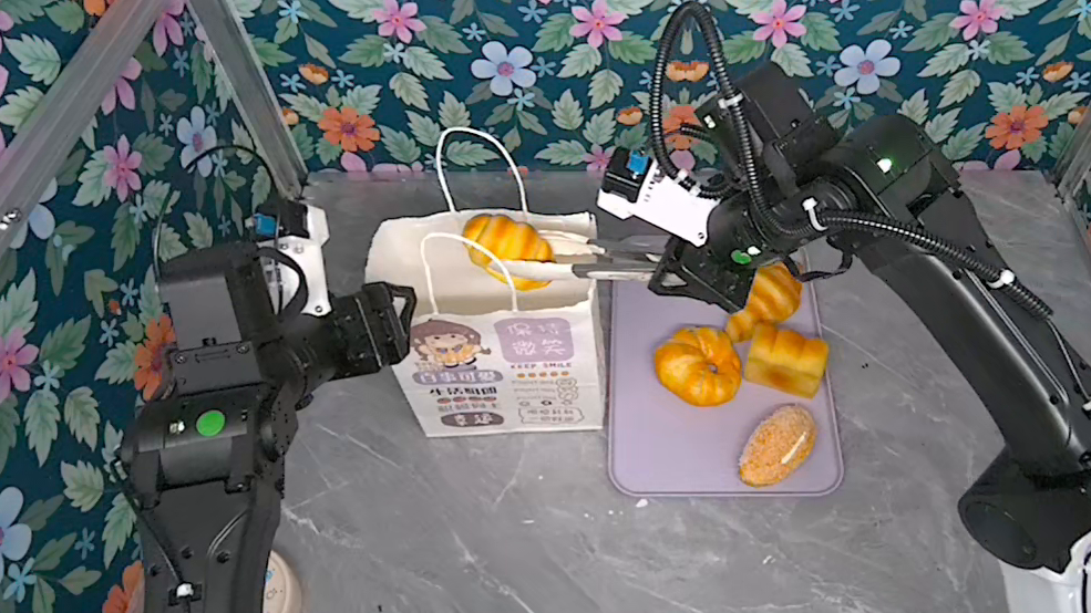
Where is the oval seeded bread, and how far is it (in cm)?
(780, 443), 90.3 cm
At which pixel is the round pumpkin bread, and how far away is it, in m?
(699, 365), 0.981 m
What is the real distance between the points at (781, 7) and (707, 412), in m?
0.527
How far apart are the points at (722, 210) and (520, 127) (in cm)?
65.4
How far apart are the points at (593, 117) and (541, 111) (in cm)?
7.7
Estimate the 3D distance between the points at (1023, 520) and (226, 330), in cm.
51.8
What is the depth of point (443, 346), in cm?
81.6
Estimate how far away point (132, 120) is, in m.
0.905
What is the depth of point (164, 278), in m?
0.501
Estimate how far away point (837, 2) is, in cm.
104.8
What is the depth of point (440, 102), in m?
1.165
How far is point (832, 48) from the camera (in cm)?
109.9
